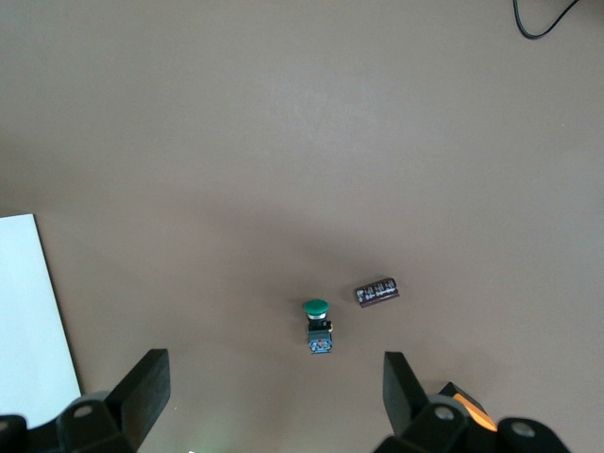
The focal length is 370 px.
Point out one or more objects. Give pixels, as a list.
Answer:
- orange box (468, 408)

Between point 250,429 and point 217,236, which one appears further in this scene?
point 250,429

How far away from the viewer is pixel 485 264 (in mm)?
558

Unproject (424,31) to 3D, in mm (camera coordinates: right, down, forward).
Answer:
(167, -274, 505)

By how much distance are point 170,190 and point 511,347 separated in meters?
0.595

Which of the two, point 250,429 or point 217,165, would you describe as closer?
point 217,165

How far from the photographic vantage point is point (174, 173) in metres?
0.558

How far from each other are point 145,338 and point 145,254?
0.479ft

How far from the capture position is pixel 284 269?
0.576m

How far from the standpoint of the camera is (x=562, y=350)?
0.577m

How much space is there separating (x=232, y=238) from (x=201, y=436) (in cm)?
36.4

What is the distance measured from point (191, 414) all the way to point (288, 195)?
41.9 cm

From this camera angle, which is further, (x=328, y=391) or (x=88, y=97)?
(x=328, y=391)

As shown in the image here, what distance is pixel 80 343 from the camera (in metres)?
0.618

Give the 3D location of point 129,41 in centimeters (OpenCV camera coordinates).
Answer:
(-25.4, -27.1, 52.7)

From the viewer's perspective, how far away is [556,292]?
561mm

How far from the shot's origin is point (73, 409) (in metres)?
0.105

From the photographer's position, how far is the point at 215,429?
63.4 centimetres
